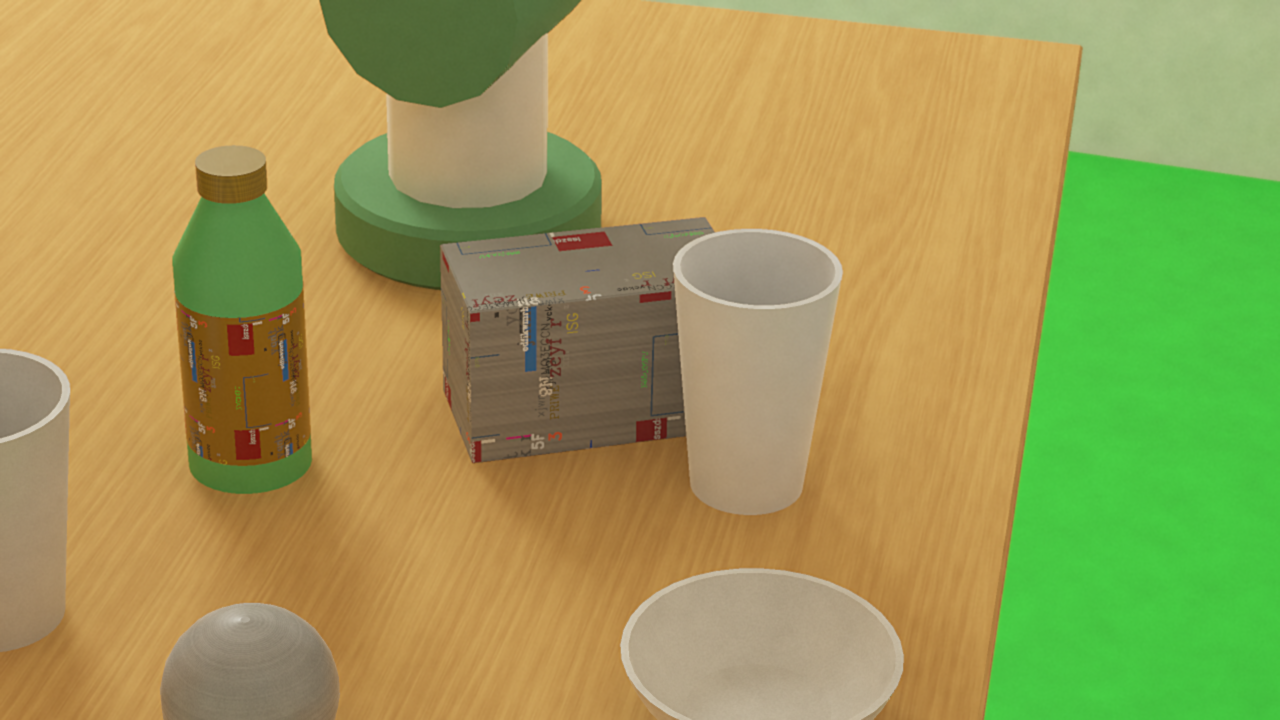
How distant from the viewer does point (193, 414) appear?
43.39 inches

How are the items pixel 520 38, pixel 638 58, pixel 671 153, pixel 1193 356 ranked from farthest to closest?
pixel 1193 356 > pixel 638 58 > pixel 671 153 > pixel 520 38

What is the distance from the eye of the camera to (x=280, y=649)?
35.97 inches

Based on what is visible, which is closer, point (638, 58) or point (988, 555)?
point (988, 555)

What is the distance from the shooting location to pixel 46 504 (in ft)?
3.228

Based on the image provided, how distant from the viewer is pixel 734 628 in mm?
1012

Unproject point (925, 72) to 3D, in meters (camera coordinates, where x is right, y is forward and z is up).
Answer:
(0.176, 1.533, 0.177)

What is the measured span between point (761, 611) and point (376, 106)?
562 mm

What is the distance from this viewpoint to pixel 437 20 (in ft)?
3.977

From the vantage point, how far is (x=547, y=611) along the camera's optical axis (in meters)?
1.042

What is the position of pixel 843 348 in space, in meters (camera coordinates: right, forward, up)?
(0.101, 1.237, 0.006)

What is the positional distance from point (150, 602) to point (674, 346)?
26.2 cm

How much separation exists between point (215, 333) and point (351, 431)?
4.33 inches

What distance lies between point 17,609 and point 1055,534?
5.941ft

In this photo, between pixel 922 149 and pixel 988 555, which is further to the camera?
pixel 922 149

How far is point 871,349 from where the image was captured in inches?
48.70

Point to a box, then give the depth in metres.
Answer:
[564, 338], 1.117 metres

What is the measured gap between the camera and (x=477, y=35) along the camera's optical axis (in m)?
1.208
